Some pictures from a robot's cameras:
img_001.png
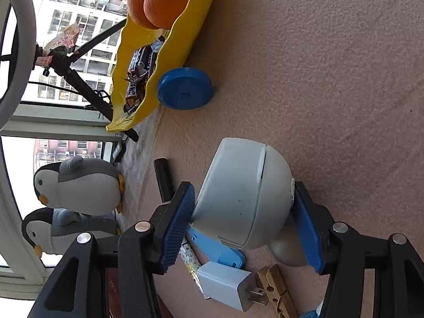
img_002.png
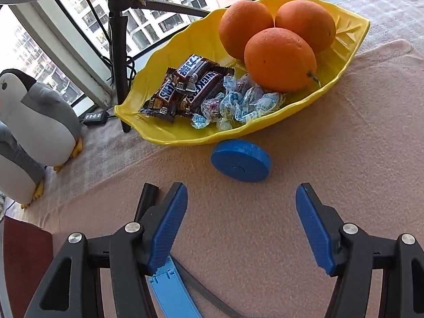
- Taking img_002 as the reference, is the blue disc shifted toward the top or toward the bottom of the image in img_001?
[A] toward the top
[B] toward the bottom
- [A]
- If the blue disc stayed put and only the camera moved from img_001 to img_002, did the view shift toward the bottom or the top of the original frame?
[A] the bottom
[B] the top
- [B]
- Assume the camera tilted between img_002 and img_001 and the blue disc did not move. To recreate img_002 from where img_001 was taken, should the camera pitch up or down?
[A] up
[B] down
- [A]
